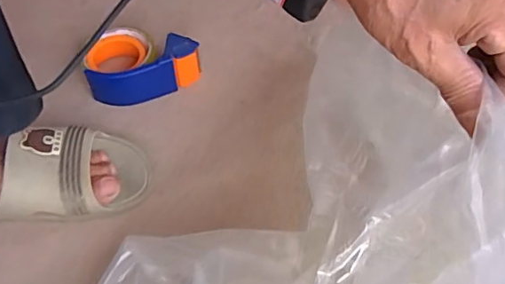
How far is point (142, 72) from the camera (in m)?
0.62
